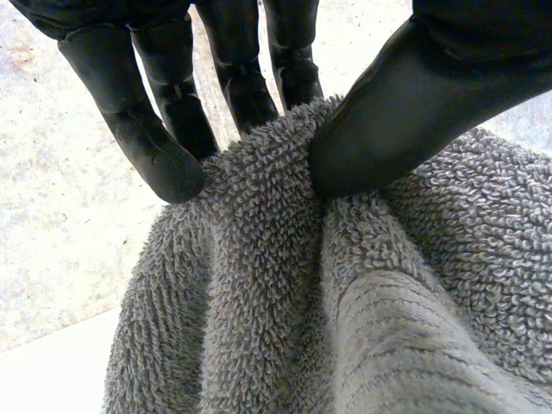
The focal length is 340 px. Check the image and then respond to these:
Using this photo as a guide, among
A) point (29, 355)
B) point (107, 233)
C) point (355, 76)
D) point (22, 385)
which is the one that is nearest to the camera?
point (22, 385)

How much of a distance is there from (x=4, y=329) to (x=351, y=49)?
0.78 m

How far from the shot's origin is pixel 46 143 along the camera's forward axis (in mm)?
513

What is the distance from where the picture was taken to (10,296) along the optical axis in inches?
20.12

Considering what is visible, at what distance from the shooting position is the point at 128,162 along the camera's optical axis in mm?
555

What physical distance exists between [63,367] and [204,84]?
0.47m

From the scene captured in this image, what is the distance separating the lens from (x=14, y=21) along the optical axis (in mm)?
489

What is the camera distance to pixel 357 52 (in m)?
0.69

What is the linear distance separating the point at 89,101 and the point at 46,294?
0.31 meters

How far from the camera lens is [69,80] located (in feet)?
1.70

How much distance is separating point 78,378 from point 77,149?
340 mm

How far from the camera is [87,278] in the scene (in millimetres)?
546

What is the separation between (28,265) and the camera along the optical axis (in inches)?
20.33

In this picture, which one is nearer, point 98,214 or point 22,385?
point 22,385

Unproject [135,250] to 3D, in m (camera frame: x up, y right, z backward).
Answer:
(-0.069, -0.238, -0.569)

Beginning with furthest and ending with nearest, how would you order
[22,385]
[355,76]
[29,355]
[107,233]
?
[355,76], [107,233], [29,355], [22,385]

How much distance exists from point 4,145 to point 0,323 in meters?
0.27

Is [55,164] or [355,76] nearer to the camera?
[55,164]

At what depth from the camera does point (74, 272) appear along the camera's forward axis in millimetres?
539

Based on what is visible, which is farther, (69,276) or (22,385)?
(69,276)

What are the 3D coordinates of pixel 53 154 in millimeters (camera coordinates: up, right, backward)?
(85, -345, -517)

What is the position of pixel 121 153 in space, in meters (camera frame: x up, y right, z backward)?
(0.093, -0.254, -0.551)

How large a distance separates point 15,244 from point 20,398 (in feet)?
0.81
